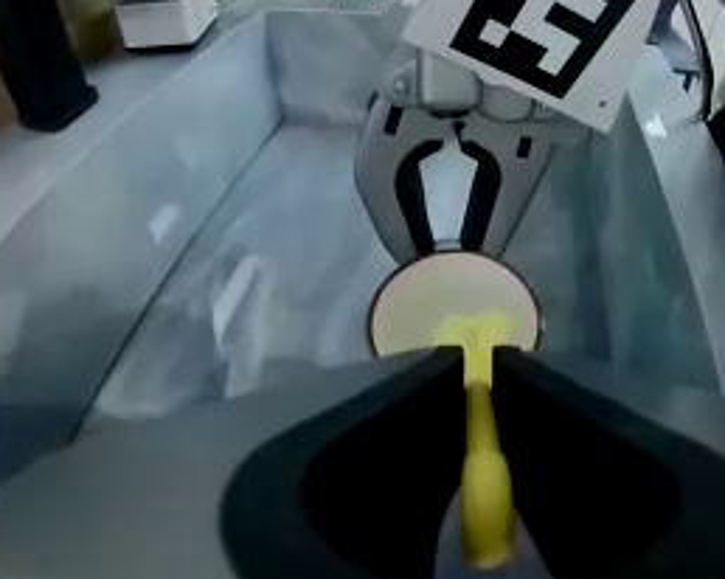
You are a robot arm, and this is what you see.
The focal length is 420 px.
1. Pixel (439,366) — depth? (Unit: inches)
4.2 in
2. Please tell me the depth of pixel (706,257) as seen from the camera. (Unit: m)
0.151 m
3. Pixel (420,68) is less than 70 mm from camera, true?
no
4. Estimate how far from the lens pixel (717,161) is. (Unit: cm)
17.9 cm
